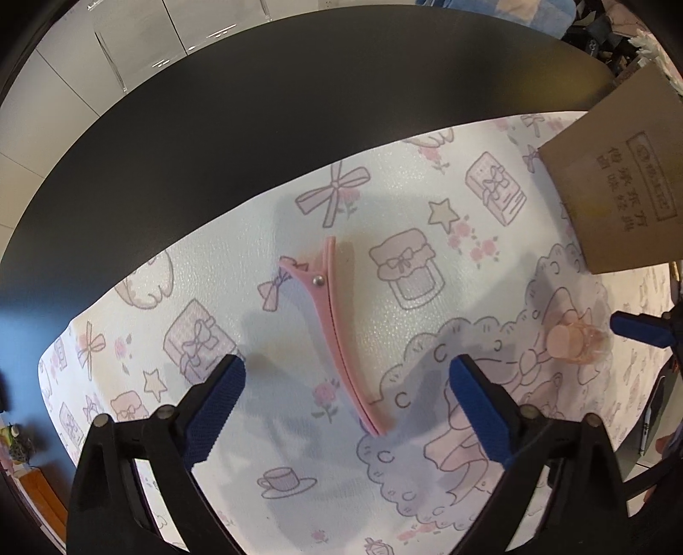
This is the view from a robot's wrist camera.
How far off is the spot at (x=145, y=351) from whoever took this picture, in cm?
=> 10.6 centimeters, roughly.
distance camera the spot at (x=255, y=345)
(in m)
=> About 0.110 meters.
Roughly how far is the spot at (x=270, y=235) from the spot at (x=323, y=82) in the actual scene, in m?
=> Somewhere around 0.103 meters.
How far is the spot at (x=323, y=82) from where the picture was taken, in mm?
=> It's about 125 millimeters away.
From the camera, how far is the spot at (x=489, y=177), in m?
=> 0.123 meters from the camera.
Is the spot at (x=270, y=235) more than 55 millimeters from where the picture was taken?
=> yes
